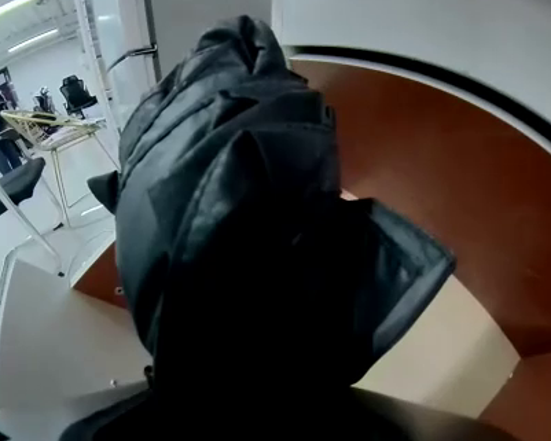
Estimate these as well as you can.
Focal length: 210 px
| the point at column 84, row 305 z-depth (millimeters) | 120 |
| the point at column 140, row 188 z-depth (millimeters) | 74 |
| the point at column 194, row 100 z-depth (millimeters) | 74 |
